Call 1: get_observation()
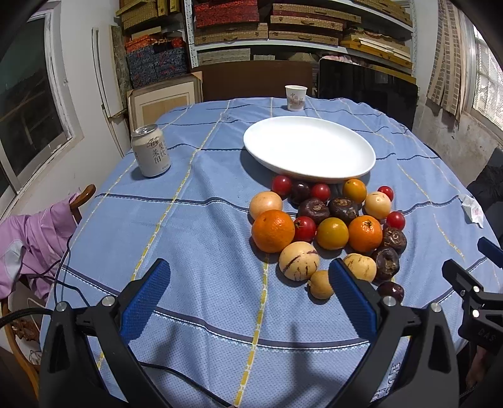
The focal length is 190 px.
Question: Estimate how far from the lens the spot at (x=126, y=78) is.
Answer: ~1.119 metres

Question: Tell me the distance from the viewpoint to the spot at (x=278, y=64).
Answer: ~1.102 metres

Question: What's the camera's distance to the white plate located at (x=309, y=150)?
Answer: ~0.360 metres

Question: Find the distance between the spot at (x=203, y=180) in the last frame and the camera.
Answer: ~0.303 metres

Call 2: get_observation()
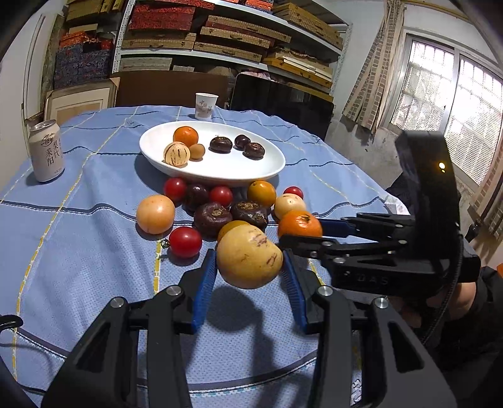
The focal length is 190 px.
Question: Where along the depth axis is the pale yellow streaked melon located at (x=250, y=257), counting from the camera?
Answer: ~0.104 metres

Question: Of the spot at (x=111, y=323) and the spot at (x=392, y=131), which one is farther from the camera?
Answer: The spot at (x=392, y=131)

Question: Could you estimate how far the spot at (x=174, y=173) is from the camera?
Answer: ~0.224 metres

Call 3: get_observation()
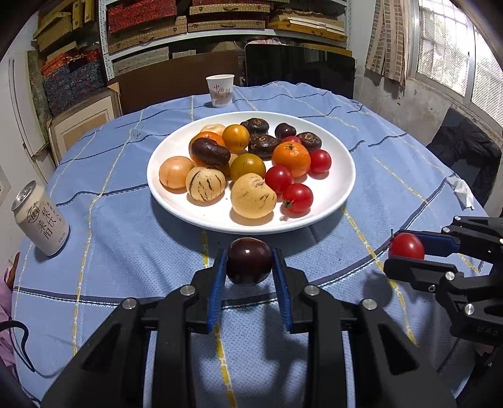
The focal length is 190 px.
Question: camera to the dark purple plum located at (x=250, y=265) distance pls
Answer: ~0.104 metres

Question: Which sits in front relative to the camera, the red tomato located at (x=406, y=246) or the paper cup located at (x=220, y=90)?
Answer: The red tomato

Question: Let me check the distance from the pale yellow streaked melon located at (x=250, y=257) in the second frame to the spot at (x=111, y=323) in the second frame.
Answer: ~0.078 metres

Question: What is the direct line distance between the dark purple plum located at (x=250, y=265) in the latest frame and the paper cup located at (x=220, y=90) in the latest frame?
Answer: ~0.451 metres

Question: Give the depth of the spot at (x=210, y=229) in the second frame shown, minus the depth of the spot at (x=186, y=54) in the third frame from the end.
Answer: -0.903 metres

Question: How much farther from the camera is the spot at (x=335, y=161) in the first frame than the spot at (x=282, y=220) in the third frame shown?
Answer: 0.151 metres

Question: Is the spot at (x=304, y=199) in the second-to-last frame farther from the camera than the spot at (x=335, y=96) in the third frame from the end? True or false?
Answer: False

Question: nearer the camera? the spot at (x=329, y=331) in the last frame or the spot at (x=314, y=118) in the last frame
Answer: The spot at (x=329, y=331) in the last frame

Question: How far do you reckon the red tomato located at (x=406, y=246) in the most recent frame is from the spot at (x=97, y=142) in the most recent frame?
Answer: ~0.595 metres

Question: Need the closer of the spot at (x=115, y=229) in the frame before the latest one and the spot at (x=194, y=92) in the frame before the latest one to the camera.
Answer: The spot at (x=115, y=229) in the frame before the latest one

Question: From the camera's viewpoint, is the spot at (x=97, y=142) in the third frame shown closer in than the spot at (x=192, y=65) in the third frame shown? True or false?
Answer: True

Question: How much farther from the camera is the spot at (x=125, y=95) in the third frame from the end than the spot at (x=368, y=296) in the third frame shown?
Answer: 1.040 metres

